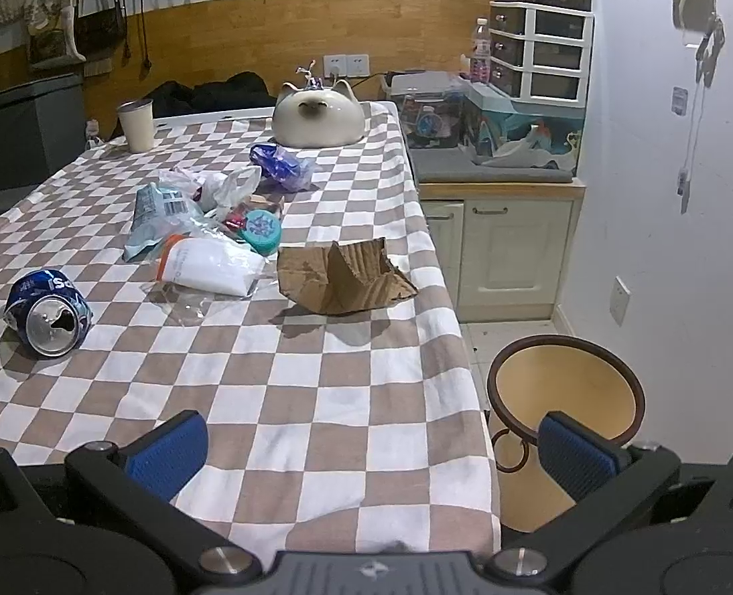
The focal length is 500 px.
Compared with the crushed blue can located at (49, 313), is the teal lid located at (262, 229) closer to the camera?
no
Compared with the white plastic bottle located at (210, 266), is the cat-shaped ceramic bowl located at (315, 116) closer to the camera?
no
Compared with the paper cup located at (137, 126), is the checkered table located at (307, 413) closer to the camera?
yes
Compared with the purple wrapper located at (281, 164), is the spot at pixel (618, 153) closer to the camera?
no
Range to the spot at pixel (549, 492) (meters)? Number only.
0.689
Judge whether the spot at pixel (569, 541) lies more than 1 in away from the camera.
yes
